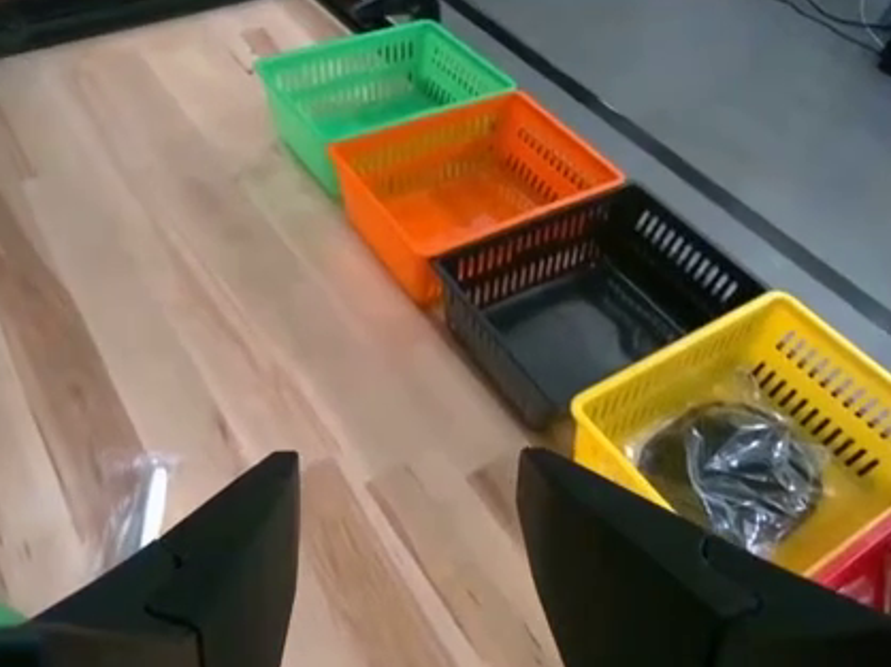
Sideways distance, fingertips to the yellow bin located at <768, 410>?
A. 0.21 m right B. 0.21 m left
A
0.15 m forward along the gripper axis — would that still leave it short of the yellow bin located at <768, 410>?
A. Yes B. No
A
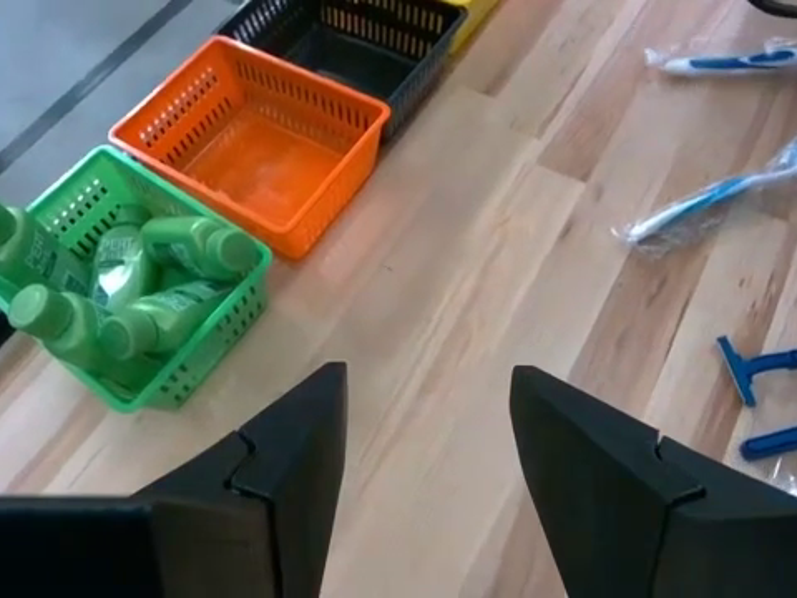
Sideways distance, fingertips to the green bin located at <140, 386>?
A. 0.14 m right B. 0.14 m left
B
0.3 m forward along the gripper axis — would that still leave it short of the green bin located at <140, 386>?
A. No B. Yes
A
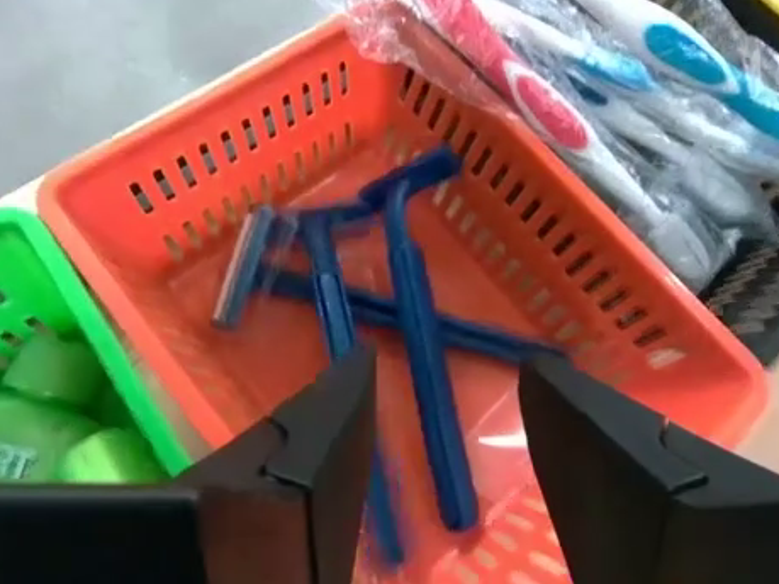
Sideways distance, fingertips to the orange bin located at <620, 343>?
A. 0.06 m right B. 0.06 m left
A
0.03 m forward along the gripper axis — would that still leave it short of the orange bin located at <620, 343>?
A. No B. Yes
B
